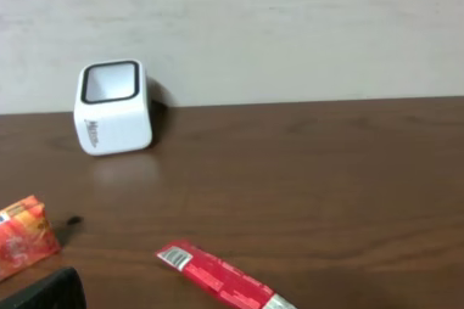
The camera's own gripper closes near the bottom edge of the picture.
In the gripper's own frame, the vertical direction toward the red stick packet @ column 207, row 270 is down.
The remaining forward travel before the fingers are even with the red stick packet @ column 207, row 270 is 16.6 cm.
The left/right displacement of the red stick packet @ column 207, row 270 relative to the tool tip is 5.3 cm left.
